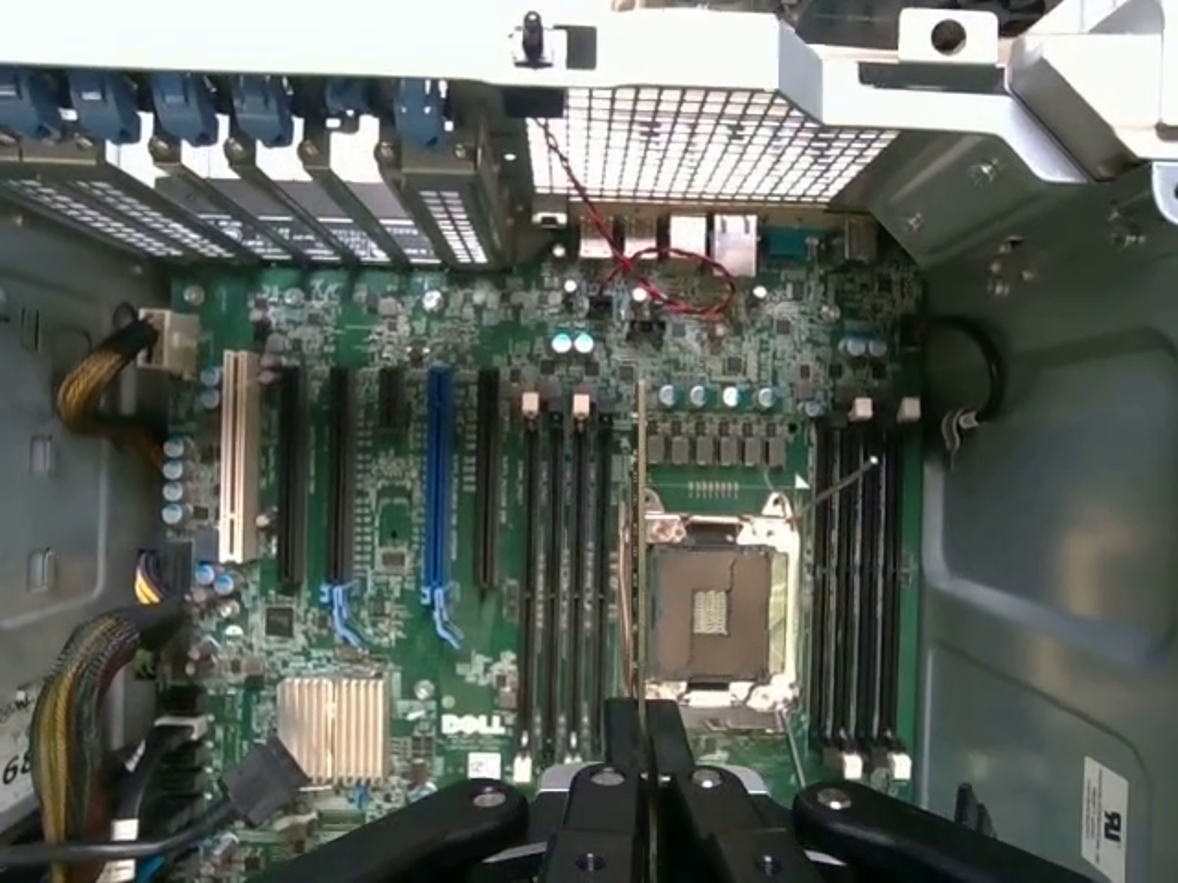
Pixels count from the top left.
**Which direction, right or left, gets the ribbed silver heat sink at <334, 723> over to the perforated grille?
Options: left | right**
right

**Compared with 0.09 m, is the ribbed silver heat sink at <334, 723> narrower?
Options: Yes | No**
Yes

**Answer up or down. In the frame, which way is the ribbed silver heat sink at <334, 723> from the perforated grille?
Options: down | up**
down

